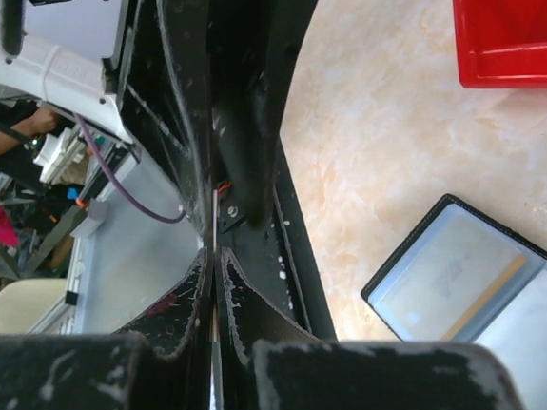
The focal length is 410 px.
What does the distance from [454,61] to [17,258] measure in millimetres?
3741

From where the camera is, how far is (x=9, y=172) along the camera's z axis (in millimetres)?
1376

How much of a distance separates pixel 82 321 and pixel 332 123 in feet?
1.911

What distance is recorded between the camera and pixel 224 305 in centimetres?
9.2

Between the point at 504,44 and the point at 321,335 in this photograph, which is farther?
the point at 321,335

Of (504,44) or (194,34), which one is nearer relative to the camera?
(194,34)

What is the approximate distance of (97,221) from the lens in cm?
83.5

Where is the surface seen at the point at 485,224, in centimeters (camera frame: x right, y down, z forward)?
(13.9, 1.2, 28.8)

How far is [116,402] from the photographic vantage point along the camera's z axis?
0.096ft

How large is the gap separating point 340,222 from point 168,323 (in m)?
0.325

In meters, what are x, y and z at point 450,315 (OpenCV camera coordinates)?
(0.113, 0.071, 0.280)

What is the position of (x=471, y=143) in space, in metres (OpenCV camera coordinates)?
(0.150, -0.047, 0.331)

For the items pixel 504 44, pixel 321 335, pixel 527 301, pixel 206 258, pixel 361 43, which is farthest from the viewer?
pixel 361 43

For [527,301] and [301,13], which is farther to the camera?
[527,301]

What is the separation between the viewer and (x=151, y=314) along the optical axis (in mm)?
84

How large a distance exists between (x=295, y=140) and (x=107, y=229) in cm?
50.1

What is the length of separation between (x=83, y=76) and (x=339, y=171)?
0.952 ft

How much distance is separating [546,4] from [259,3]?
272 millimetres

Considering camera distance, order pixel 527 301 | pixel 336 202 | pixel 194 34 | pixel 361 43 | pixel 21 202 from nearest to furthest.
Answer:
1. pixel 194 34
2. pixel 527 301
3. pixel 336 202
4. pixel 361 43
5. pixel 21 202

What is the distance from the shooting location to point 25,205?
2925mm

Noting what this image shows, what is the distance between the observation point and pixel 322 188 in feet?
1.402

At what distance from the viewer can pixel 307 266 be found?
402 mm

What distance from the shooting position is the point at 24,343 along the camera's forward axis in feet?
0.101
